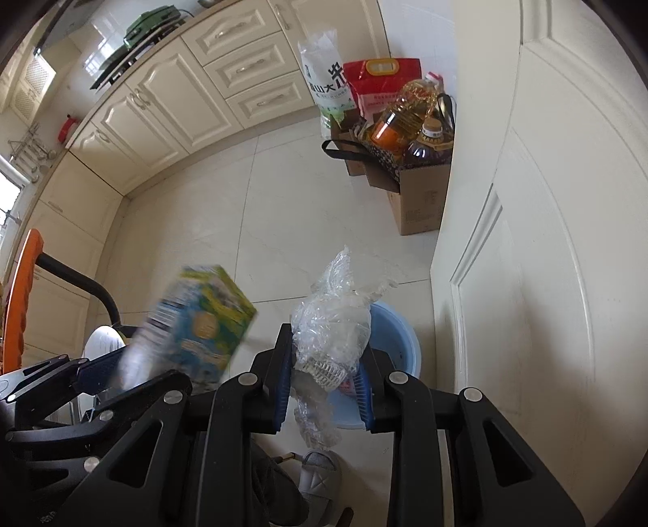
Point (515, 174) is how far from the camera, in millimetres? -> Approximately 145 mm.
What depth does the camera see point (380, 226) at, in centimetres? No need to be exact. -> Approximately 84 cm.
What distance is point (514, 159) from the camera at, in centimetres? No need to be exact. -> Approximately 14 cm.
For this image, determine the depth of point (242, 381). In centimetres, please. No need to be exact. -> Approximately 7 cm.
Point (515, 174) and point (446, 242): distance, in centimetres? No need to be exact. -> Approximately 33 cm.
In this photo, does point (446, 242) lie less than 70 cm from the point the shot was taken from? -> Yep.
